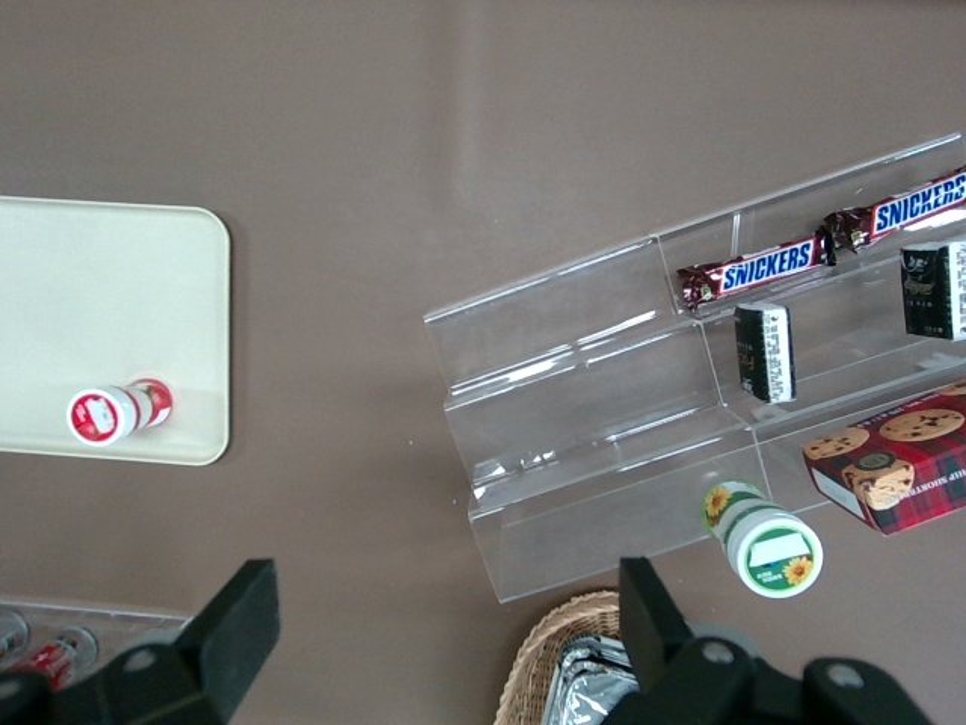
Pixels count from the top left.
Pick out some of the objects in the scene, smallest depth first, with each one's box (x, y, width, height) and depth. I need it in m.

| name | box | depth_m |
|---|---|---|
| white green plastic jar | [702, 480, 122, 118] | 0.342 |
| black white small box | [735, 302, 60, 101] | 0.444 |
| chocolate bar | [678, 237, 151, 73] | 0.503 |
| red white bottle | [66, 379, 106, 68] | 0.522 |
| clear plastic organizer | [424, 134, 542, 467] | 0.583 |
| wicker basket | [495, 591, 124, 134] | 0.593 |

